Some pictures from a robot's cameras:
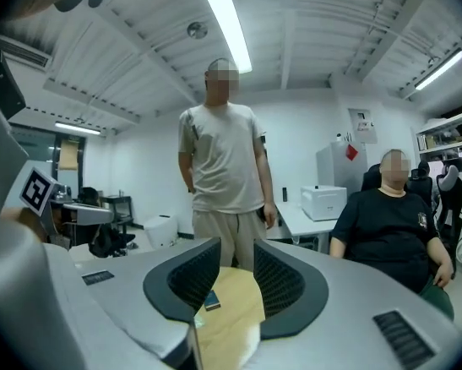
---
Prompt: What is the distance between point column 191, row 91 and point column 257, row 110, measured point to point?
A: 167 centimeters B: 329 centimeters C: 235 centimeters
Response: A

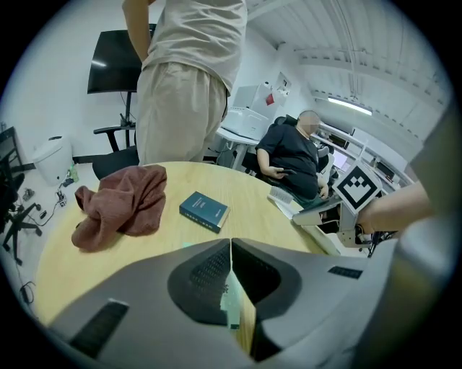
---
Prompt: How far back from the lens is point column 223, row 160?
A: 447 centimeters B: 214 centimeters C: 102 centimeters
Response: B

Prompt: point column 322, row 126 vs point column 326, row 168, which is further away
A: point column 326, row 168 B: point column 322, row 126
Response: B

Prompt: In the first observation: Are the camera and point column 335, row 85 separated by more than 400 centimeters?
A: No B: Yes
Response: A

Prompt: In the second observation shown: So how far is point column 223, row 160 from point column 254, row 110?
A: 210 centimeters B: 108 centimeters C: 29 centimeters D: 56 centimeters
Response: B

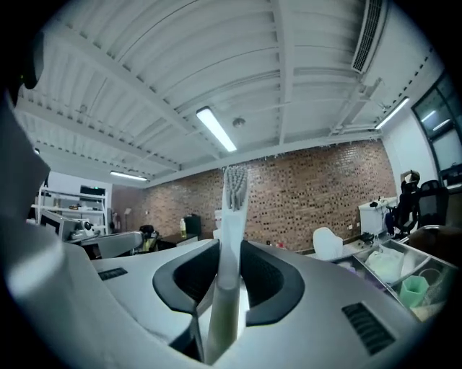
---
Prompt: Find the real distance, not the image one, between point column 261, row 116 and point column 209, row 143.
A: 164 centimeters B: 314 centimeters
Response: A

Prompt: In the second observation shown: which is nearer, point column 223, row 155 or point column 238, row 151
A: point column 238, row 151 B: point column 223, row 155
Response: A

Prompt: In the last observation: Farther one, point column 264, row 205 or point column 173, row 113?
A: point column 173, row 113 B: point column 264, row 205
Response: B

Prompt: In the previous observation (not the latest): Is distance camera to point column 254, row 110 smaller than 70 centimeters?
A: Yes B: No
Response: B

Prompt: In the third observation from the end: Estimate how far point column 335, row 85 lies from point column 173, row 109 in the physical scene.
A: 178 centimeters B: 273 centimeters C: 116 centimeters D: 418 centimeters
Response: D

